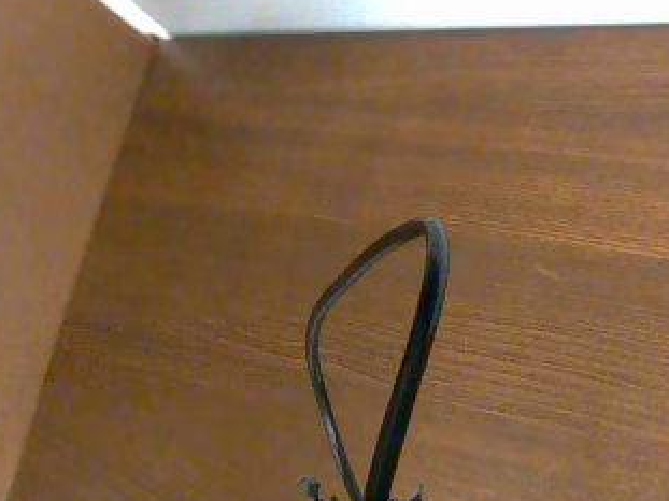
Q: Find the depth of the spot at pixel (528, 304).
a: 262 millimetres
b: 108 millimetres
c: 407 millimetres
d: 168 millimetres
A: c: 407 millimetres
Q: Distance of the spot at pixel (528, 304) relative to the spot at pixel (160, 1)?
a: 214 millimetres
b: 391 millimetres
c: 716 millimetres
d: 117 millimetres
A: b: 391 millimetres
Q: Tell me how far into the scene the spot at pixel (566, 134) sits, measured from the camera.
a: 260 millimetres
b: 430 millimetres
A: b: 430 millimetres
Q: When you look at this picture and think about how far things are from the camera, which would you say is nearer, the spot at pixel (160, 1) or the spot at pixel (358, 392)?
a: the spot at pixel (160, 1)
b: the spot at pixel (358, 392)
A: b: the spot at pixel (358, 392)
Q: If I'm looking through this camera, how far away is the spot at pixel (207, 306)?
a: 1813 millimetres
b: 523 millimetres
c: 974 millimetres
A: b: 523 millimetres
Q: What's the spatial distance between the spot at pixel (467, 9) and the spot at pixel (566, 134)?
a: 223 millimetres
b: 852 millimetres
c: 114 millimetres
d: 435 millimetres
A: c: 114 millimetres
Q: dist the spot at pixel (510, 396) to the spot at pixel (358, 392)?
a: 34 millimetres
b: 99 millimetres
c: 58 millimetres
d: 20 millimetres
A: b: 99 millimetres
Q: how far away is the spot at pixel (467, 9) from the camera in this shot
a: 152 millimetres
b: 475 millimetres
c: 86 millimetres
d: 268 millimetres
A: b: 475 millimetres
